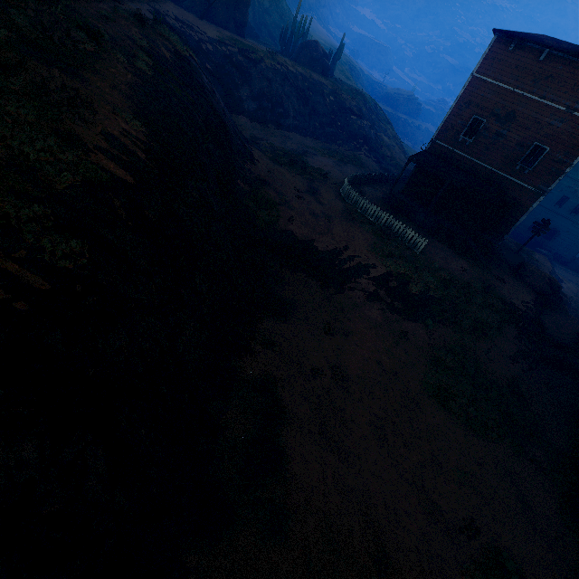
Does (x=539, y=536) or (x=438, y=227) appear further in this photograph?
(x=438, y=227)

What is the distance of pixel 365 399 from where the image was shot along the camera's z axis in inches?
421

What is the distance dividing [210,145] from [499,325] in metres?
18.2

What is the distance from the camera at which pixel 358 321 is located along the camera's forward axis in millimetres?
13711

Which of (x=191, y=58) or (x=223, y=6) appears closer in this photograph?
(x=191, y=58)

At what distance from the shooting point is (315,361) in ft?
37.0

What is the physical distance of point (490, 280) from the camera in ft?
60.4

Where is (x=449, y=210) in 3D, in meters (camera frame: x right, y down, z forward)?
(11.81, -5.85, 21.41)

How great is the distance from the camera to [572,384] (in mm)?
16812

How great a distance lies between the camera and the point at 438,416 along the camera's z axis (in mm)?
11312

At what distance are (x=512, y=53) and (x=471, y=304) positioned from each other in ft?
49.0

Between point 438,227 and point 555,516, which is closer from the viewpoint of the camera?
point 555,516

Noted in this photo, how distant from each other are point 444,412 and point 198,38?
34.2m

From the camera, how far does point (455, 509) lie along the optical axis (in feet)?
28.9

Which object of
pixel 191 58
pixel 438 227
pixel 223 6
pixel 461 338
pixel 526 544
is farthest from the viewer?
pixel 223 6

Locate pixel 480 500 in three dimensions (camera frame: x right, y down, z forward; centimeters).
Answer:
(615, 680, 931)

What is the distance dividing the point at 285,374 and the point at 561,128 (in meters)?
21.0

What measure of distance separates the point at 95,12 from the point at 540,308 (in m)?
27.9

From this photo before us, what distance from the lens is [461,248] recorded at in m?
20.4

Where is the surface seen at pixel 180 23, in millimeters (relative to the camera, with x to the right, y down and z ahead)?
(-9443, -23001, 25078)

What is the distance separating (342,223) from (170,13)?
24.9m

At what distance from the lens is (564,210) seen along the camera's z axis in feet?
123

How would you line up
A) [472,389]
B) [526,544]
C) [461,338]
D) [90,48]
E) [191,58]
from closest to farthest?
[526,544], [90,48], [472,389], [461,338], [191,58]
